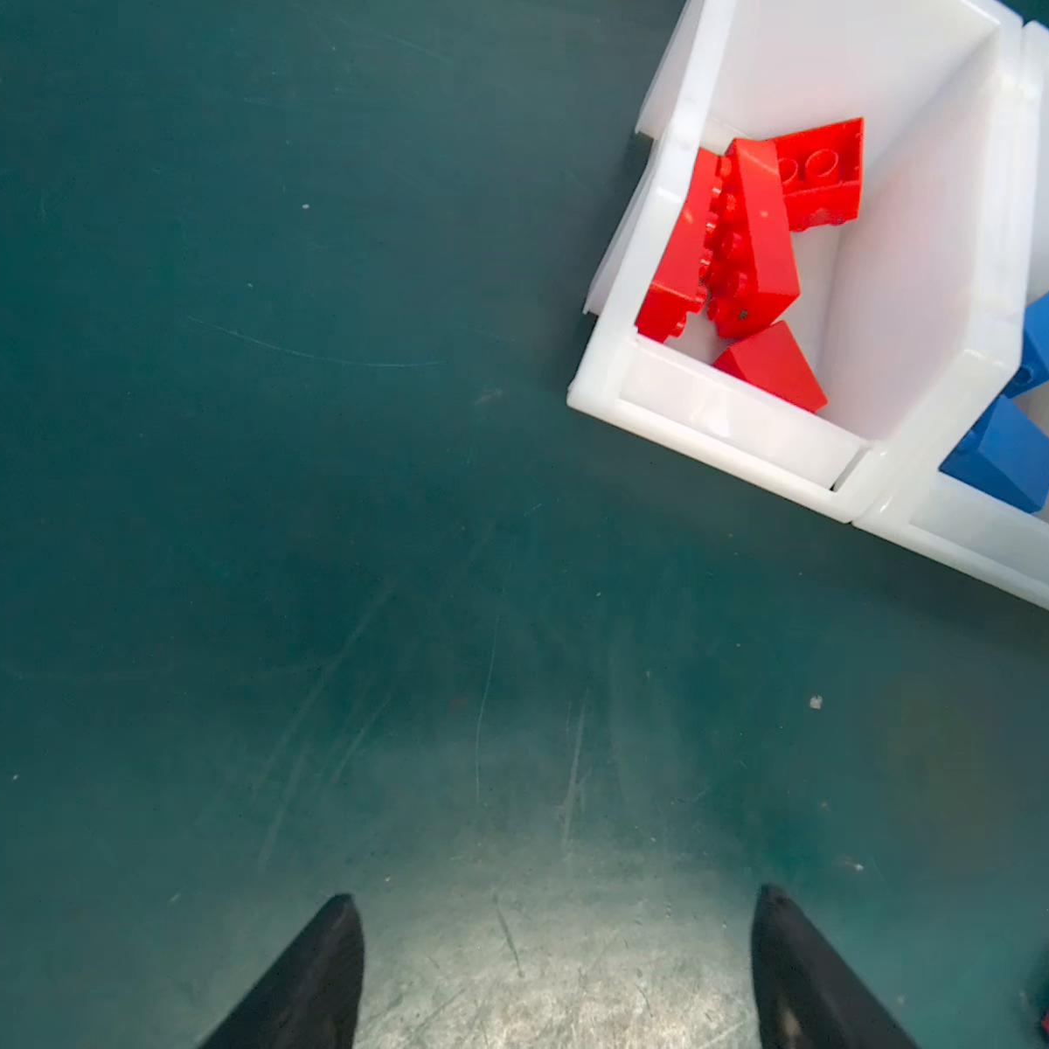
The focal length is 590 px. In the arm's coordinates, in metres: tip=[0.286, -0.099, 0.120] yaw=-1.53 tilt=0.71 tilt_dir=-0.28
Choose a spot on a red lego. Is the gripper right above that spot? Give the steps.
Red lego: pixel (819, 155)
Where the gripper would land: (473, 770)
Error right in the picture ≈ 0.141 m
Error up in the picture ≈ 0.237 m
Picture right, in the arm's axes = (cos(yaw), sin(yaw)) = (cos(-1.53), sin(-1.53)) = (0.041, -0.999)
Picture up, in the arm's axes = (-sin(yaw), cos(yaw)) = (0.999, 0.041)
Move = error right * picture right + error up * picture up = 0.141 * (0.041, -0.999) + 0.237 * (0.999, 0.041) = (0.243, -0.131) m
Goal = tip + move = (0.286, -0.099) + (0.243, -0.131) = (0.529, -0.230) m
Length of the move = sqrt(0.243^2 + (-0.131)^2) = 0.276 m
Lined up (within 0.02 m)? 0.276 >= 0.02, so no
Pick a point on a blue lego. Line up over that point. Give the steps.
Blue lego: pixel (1005, 456)
Where the gripper would land: (473, 770)
Error right in the picture ≈ 0.211 m
Error up in the picture ≈ 0.111 m
Picture right, in the arm's axes = (cos(yaw), sin(yaw)) = (cos(-1.53), sin(-1.53)) = (0.041, -0.999)
Picture up, in the arm's axes = (-sin(yaw), cos(yaw)) = (0.999, 0.041)
Move = error right * picture right + error up * picture up = 0.211 * (0.041, -0.999) + 0.111 * (0.999, 0.041) = (0.120, -0.206) m
Goal = tip + move = (0.286, -0.099) + (0.120, -0.206) = (0.406, -0.305) m
Length of the move = sqrt(0.120^2 + (-0.206)^2) = 0.238 m
Lined up to begin with (within 0.02 m)? 0.238 >= 0.02, so no
